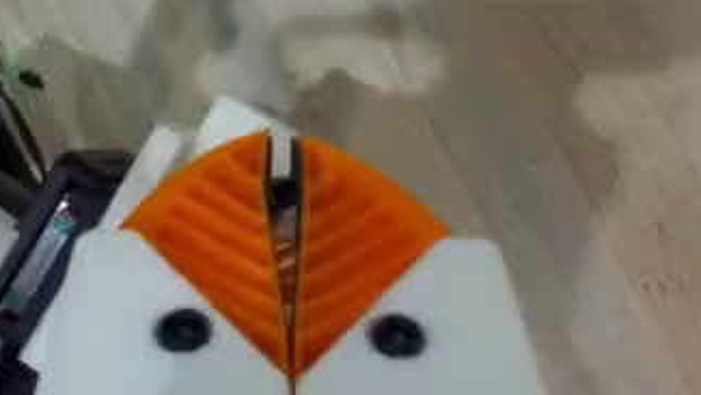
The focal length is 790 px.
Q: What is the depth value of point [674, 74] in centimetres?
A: It's about 35.5 cm away.
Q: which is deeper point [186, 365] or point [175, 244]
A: Farther: point [175, 244]
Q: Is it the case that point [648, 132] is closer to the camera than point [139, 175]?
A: No.
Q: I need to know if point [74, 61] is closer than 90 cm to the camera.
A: Yes.
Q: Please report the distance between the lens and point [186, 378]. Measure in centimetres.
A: Approximately 11.0 cm.
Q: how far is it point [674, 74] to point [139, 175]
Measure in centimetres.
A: Best guess: 25.4 cm.
